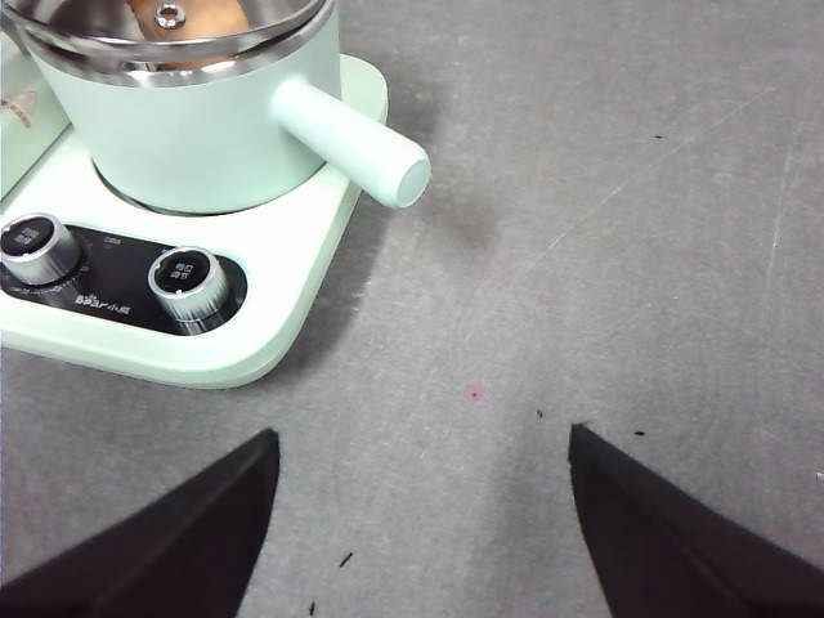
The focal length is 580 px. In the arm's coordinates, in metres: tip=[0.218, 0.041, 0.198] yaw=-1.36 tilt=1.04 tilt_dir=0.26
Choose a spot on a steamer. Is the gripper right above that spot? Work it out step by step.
Steamer: pixel (195, 143)
Spot straight below the gripper: (447, 617)
Error right in the picture: about -0.119 m
Error up in the picture: about 0.186 m
Picture right, in the arm's axes = (cos(yaw), sin(yaw)) = (cos(-1.36), sin(-1.36)) = (0.209, -0.978)
Picture up, in the arm's axes = (-sin(yaw), cos(yaw)) = (0.978, 0.209)
Move = error right * picture right + error up * picture up = -0.119 * (0.209, -0.978) + 0.186 * (0.978, 0.209) = (0.157, 0.155) m
Goal = tip + move = (0.218, 0.041) + (0.157, 0.155) = (0.375, 0.196) m
Distance to move = sqrt(0.157^2 + 0.155^2) = 0.221 m
Lined up (within 0.02 m)? 0.221 >= 0.02, so no
